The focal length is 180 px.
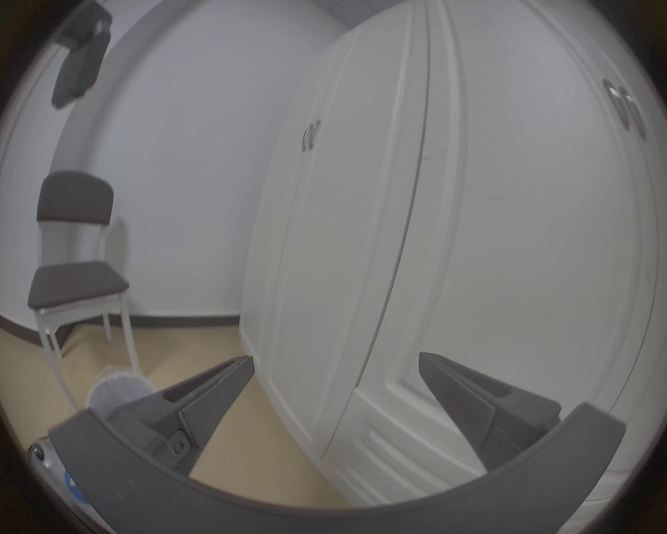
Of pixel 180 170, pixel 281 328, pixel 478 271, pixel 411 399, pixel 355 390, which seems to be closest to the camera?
pixel 478 271

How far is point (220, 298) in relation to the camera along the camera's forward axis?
3.315 ft

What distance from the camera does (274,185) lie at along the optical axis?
70.1cm

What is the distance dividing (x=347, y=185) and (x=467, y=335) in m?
0.355

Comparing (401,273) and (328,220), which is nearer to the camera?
(401,273)

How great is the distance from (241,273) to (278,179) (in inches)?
25.91

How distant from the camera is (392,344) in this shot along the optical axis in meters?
0.271

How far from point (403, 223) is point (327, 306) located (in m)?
0.232

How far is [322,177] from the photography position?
449mm

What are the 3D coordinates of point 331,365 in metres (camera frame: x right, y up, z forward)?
(-0.004, -0.214, 0.366)

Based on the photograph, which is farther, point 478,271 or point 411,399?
point 411,399

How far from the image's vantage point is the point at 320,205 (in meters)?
0.443

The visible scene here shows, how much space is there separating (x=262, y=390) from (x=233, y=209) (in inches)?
37.90

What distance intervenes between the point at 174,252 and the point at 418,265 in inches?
44.11

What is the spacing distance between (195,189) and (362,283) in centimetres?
100.7

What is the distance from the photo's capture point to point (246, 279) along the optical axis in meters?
0.869

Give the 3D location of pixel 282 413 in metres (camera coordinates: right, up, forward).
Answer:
(-0.186, -0.526, 0.533)

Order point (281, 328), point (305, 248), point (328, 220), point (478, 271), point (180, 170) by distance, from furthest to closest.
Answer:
1. point (180, 170)
2. point (281, 328)
3. point (305, 248)
4. point (328, 220)
5. point (478, 271)

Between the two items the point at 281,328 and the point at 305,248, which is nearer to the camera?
the point at 305,248

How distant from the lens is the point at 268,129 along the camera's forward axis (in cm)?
89.9

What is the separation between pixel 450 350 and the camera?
8.06 inches

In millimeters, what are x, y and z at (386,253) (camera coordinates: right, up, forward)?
(89, 24, 294)

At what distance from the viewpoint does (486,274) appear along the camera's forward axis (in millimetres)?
182
